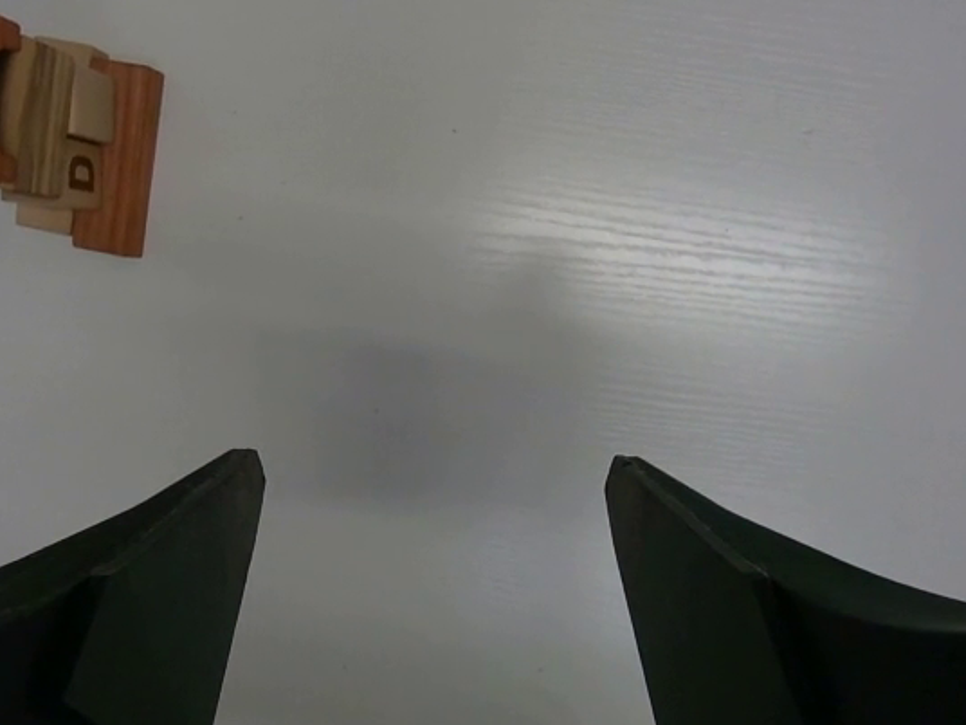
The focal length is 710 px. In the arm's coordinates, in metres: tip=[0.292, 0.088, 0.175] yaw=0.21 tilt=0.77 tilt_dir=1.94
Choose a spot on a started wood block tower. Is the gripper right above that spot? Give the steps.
Started wood block tower: at (42, 119)
Where the gripper would land: (495, 375)
Error right in the picture: about -0.178 m
Error up in the picture: about 0.111 m
Picture right, in the arm's axes = (cos(yaw), sin(yaw)) = (cos(0.21), sin(0.21)) = (0.978, 0.208)
Picture up, in the arm's axes = (-sin(yaw), cos(yaw)) = (-0.208, 0.978)
Move = error right * picture right + error up * picture up = -0.178 * (0.978, 0.208) + 0.111 * (-0.208, 0.978) = (-0.197, 0.072) m
Target = tip + move = (0.292, 0.088) + (-0.197, 0.072) = (0.095, 0.160) m
Distance to move = sqrt((-0.197)^2 + 0.072^2) = 0.210 m
Lined up (within 0.02 m)? 0.210 >= 0.02, so no
